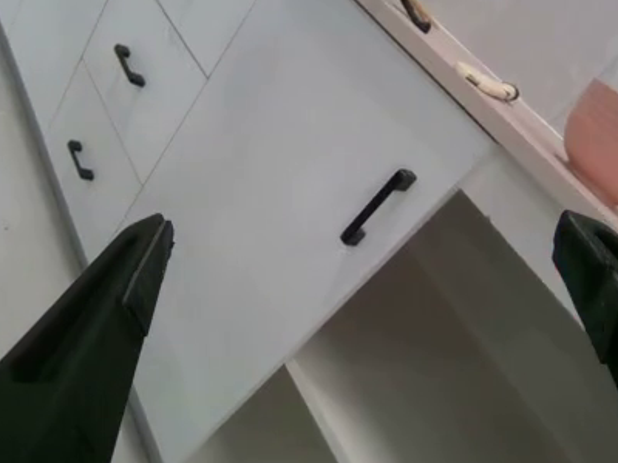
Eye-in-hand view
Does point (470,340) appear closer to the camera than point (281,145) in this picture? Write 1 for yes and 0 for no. 0
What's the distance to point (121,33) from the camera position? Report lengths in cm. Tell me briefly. I'd say 102.5 centimeters.
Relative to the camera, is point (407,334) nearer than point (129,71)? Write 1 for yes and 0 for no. 1
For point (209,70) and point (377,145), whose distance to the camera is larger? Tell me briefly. Point (209,70) is more distant.
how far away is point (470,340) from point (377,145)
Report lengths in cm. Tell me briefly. Approximately 40.7 centimeters.
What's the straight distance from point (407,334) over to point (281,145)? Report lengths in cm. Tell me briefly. Looks like 32.4 centimeters.
